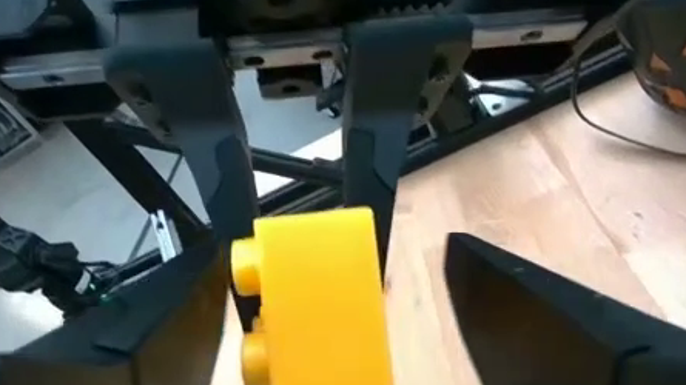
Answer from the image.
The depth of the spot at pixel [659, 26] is 0.37 meters.
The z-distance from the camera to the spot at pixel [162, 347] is 0.07 meters.
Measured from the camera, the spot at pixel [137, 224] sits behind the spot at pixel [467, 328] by 2.88 meters.
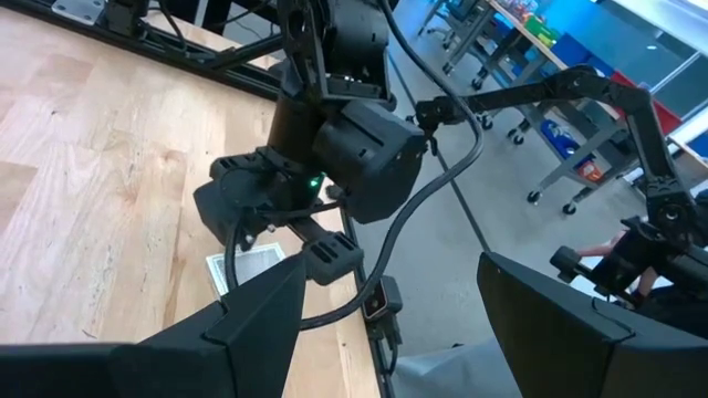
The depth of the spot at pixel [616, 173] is 3.14 meters.
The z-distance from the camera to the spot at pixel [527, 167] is 4.00 meters.
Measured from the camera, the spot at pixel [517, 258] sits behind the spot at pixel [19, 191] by 2.24 meters.
